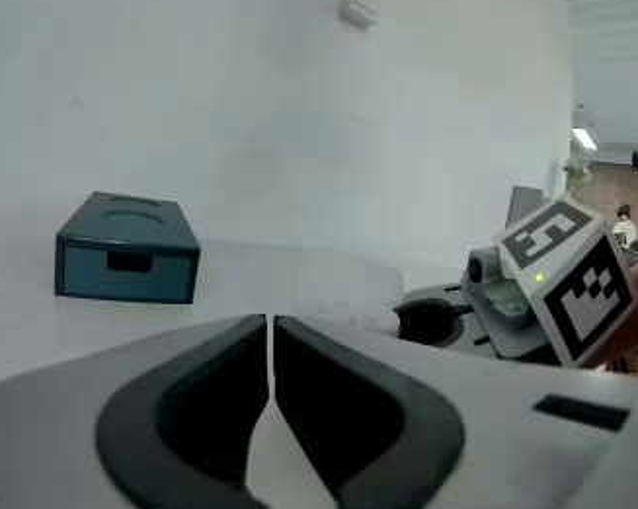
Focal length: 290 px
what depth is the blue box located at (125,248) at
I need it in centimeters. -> 26.4 centimeters
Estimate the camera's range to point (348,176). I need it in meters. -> 0.679 meters
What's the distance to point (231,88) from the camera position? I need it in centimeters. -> 46.6 centimeters
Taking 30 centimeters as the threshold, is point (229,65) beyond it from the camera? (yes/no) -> Yes
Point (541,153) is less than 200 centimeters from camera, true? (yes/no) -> Yes
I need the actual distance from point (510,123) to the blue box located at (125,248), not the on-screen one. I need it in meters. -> 1.389 meters
